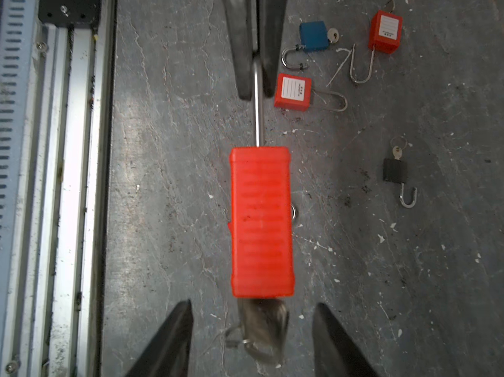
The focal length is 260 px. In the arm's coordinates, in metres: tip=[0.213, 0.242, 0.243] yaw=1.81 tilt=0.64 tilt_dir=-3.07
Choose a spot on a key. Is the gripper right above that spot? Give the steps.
Key: at (265, 325)
Where the gripper would land: (249, 315)
Gap right in the image: about 0.005 m
Gap up in the image: about -0.003 m
Image right, in the arm's axes = (cos(yaw), sin(yaw)) = (cos(1.81), sin(1.81)) = (-0.237, 0.972)
Image up, in the arm's axes = (-sin(yaw), cos(yaw)) = (-0.972, -0.237)
Move = gap right * image right + gap up * image up = 0.005 * (-0.237, 0.972) + (-0.003) * (-0.972, -0.237) = (0.002, 0.006) m
New position = tip + move = (0.213, 0.242) + (0.002, 0.006) = (0.215, 0.248) m
Distance to move = sqrt(0.002^2 + 0.006^2) = 0.006 m
Lined up (within 0.02 m)? 0.006 < 0.02, so yes
